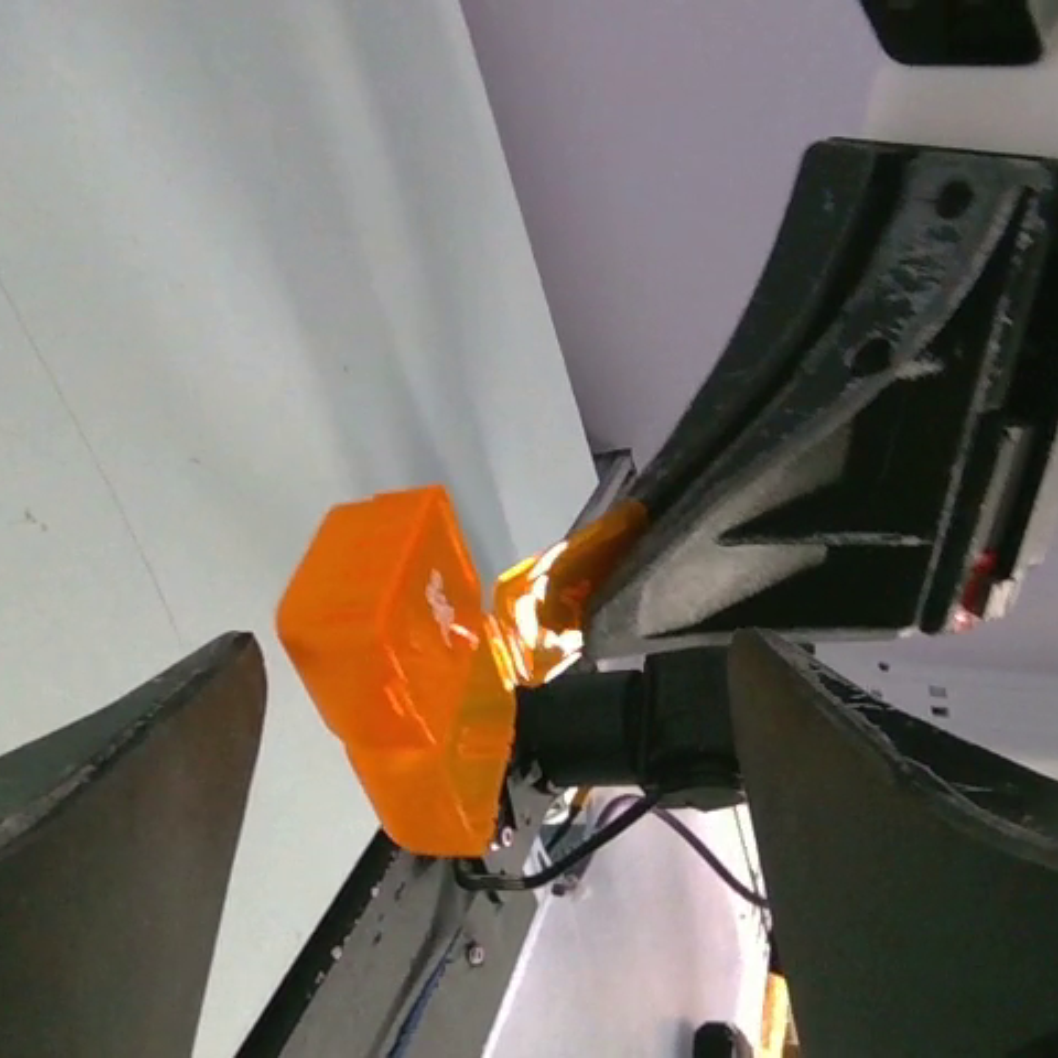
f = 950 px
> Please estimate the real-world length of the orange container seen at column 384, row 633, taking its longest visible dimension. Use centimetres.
6.3 centimetres
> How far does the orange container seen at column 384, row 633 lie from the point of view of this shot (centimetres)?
13.7 centimetres
